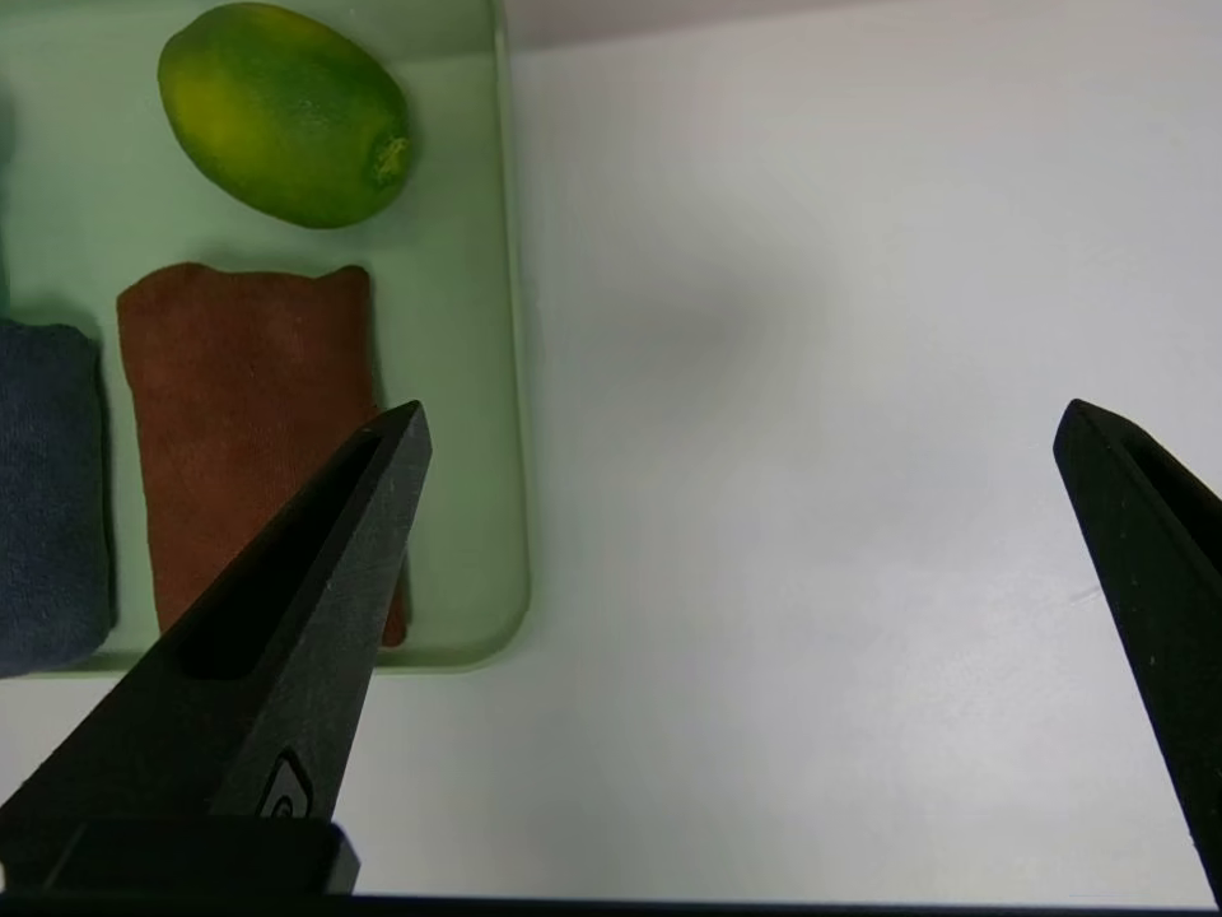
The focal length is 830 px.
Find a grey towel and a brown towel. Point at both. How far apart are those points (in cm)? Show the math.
Grey towel: pixel (14, 498), depth ≈ 28.8 cm
Brown towel: pixel (228, 382), depth ≈ 26.9 cm
Gap in the image plane ≈ 9.4 cm
Depth gap = 28.8 - 26.9 = 1.9 cm
Distance = √(gap in the image plane² + depth gap²) = √(9.4² + 1.9²) = 9.6 cm
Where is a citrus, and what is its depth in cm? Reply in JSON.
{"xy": [284, 112], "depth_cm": 25.1}
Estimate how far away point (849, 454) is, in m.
0.30
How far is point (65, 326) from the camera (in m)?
0.31
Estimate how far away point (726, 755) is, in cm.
30.5
